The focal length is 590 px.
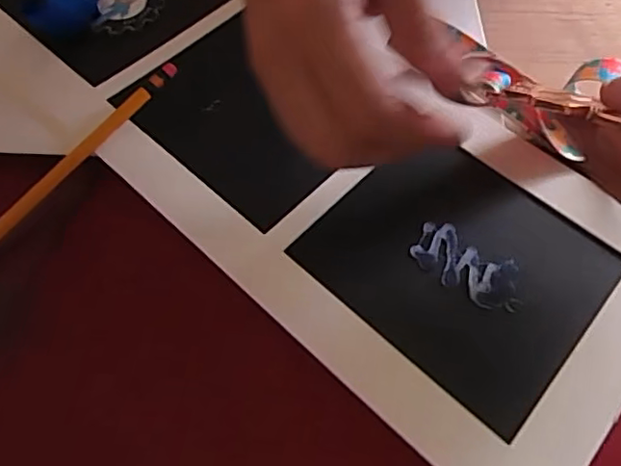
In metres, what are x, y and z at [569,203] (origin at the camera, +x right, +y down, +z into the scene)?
(0.123, -0.015, 0.279)

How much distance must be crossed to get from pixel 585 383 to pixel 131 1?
31.4 cm

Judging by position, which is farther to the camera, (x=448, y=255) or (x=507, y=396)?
(x=448, y=255)

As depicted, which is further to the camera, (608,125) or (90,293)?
(90,293)

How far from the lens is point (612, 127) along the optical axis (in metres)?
0.206

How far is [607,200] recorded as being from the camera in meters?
0.279

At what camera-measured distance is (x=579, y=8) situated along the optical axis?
361 mm

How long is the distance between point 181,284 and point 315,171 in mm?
102

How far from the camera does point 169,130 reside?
0.310m

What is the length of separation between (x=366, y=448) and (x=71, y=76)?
23.9 cm

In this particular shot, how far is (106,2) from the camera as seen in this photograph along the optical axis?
0.343 metres

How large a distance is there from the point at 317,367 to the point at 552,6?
272 mm

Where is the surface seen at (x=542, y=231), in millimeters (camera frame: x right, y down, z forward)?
(108, -2, 275)

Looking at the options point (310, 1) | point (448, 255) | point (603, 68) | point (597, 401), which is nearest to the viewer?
point (310, 1)

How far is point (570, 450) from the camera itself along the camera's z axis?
22.7 centimetres

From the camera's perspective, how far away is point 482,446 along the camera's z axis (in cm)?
23.2

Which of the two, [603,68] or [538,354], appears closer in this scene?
[538,354]

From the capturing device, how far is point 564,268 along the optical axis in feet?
0.874

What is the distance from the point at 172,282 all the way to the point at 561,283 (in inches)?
6.95

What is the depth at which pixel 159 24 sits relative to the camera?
13.30 inches

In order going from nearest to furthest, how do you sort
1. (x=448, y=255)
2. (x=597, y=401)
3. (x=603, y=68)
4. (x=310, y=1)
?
(x=310, y=1), (x=597, y=401), (x=448, y=255), (x=603, y=68)

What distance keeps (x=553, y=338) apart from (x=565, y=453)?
0.045m

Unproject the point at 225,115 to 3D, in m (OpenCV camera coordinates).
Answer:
(-0.047, -0.067, 0.326)
